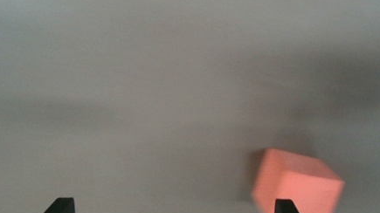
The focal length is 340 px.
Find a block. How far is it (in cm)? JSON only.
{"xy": [297, 187], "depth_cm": 32.7}
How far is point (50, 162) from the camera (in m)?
0.368
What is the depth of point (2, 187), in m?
0.369
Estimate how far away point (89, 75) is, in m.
0.354
